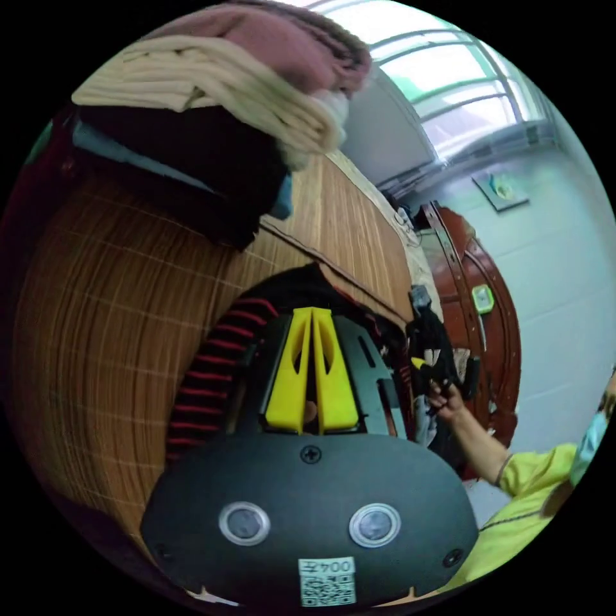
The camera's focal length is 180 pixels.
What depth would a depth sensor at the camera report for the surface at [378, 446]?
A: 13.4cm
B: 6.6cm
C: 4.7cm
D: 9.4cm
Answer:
C: 4.7cm
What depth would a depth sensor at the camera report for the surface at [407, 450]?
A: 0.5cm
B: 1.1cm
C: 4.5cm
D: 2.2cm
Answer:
C: 4.5cm
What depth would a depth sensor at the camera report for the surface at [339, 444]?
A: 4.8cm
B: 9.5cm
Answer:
A: 4.8cm
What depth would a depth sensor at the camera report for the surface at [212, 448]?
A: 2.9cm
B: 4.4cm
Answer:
B: 4.4cm
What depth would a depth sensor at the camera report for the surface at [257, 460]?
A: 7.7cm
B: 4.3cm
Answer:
B: 4.3cm
